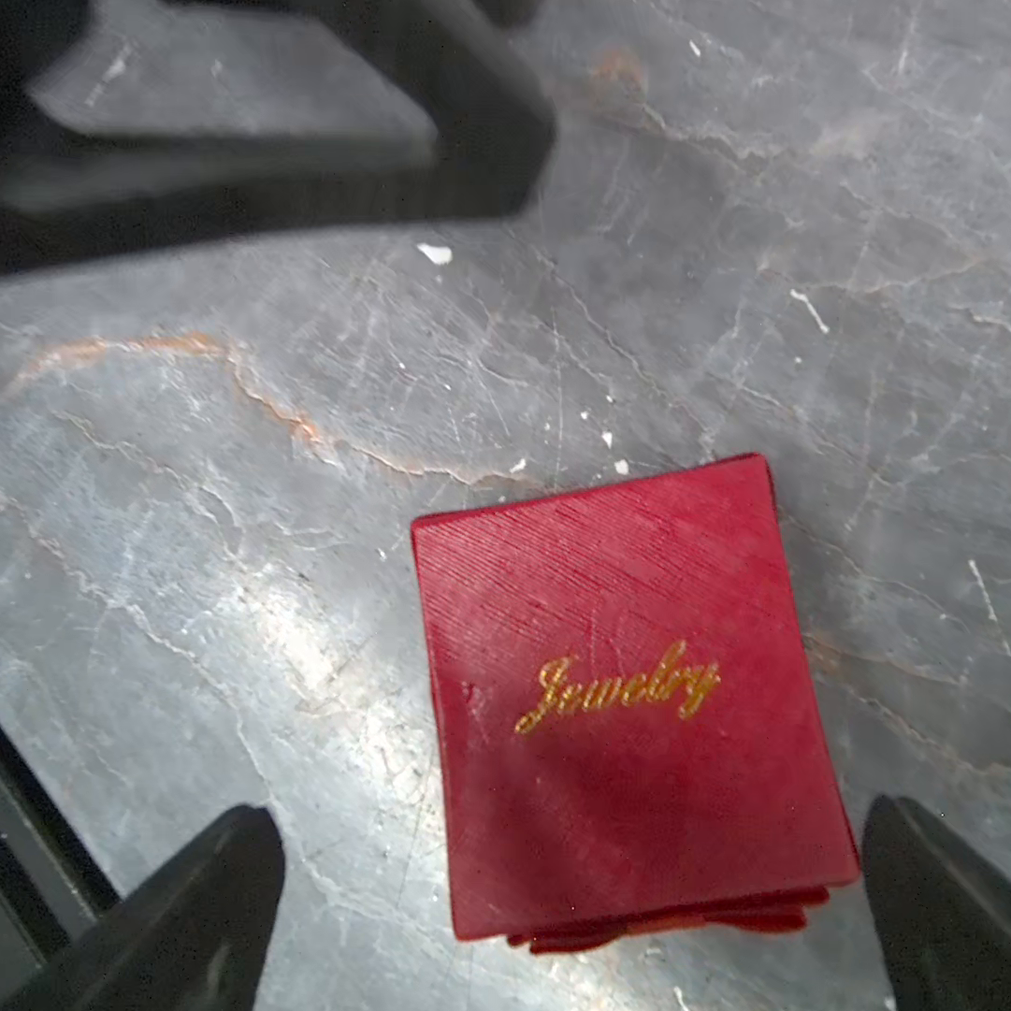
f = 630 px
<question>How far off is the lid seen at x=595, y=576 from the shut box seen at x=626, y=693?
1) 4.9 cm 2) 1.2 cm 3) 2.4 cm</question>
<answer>3)</answer>
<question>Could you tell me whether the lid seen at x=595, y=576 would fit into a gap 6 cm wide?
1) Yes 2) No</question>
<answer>2)</answer>
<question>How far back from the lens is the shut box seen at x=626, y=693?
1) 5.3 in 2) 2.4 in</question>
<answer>1)</answer>
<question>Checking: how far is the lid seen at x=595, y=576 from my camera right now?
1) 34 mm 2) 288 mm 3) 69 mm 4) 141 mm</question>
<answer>4)</answer>
